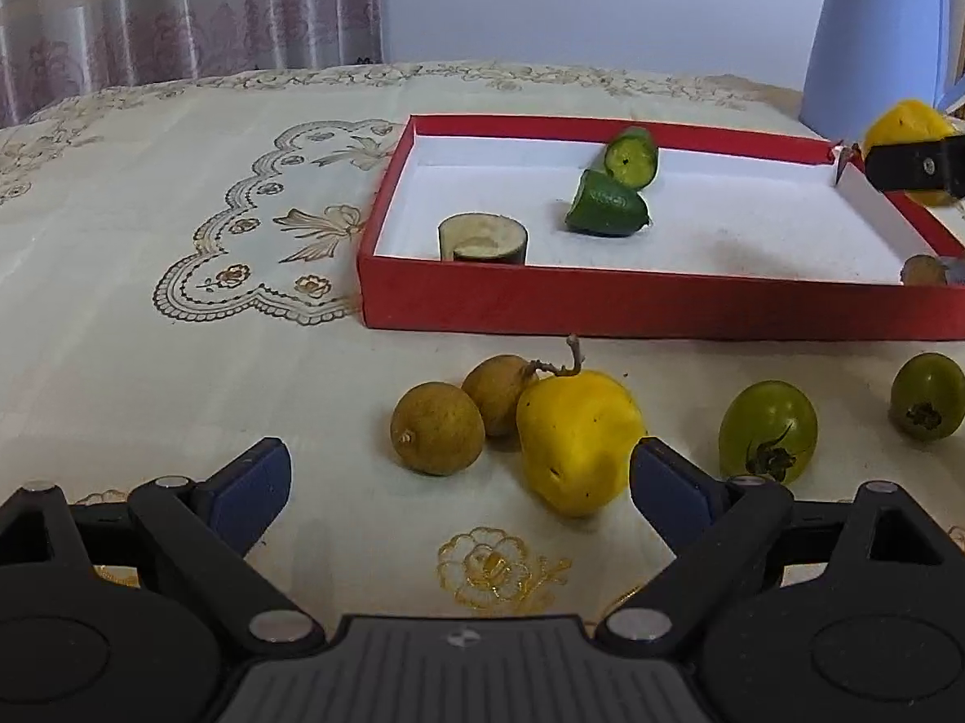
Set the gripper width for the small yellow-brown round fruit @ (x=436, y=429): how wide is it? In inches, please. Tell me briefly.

Approximately 1.1 inches.

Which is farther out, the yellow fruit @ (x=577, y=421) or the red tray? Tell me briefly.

Probably the red tray.

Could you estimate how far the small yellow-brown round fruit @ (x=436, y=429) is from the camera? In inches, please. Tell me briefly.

6.8 inches from the camera.

